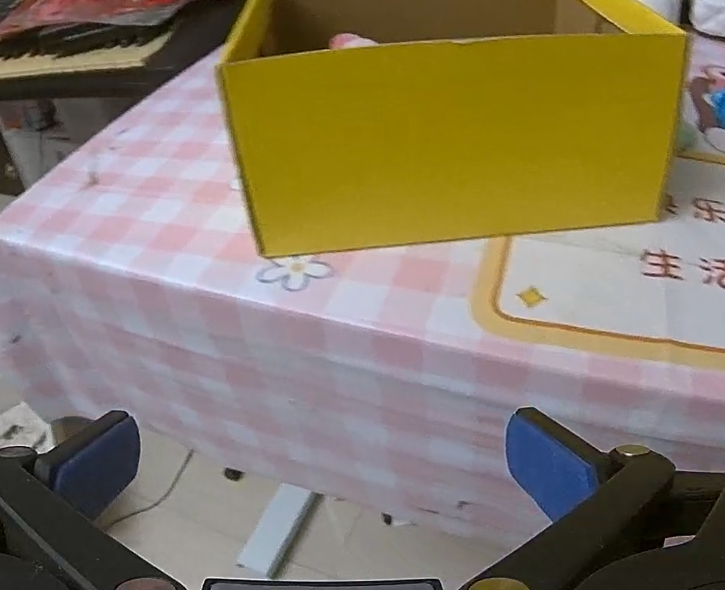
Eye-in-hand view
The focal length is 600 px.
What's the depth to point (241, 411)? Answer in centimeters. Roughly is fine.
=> Its depth is about 39 cm.
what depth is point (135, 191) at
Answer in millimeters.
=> Roughly 413 mm.
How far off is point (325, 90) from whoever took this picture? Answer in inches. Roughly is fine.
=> Close to 11 in.
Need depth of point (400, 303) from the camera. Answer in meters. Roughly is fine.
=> Close to 0.30 m.
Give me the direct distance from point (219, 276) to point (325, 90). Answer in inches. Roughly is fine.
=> approx 5 in
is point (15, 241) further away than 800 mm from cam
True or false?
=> False.
